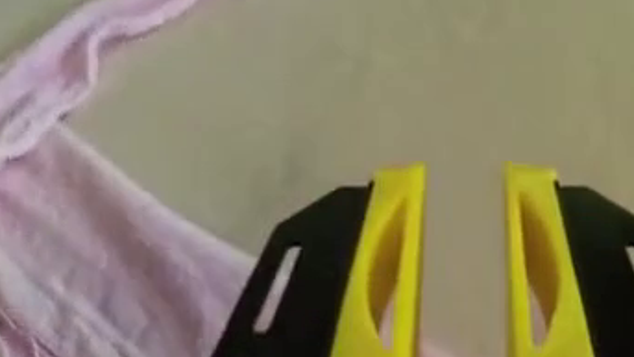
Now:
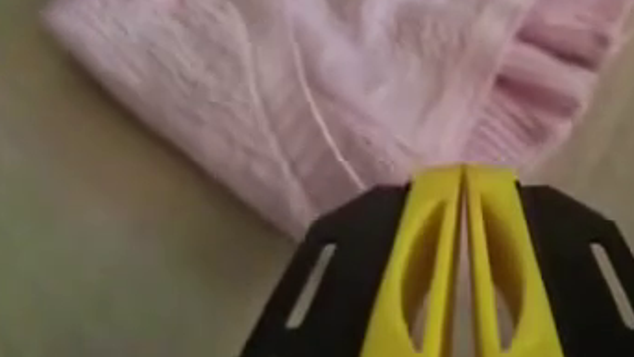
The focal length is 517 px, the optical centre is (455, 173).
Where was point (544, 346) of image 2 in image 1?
moved
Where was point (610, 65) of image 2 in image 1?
out of view
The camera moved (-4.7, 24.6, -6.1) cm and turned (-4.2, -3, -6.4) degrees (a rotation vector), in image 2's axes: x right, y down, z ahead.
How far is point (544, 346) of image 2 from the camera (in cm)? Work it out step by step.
Same point in image 1: it moved, so can't triangulate
Depth: about 7.5 cm
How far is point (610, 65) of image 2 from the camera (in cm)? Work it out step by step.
Same point in image 1: out of view, so can't triangulate
Depth: about 24.8 cm
